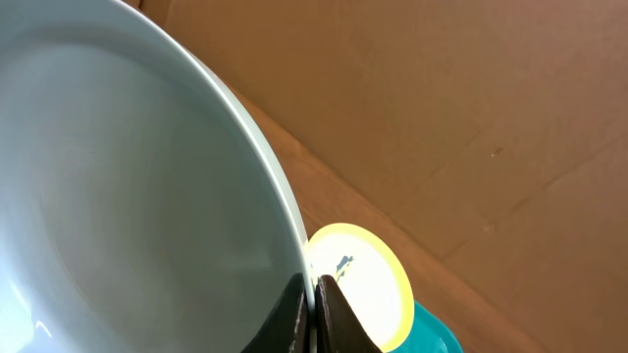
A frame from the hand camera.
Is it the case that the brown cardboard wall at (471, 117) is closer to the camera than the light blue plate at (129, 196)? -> No
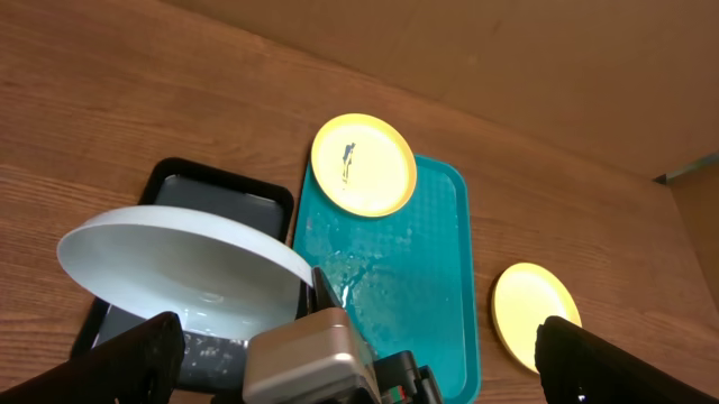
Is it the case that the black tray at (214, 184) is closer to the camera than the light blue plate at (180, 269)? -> No
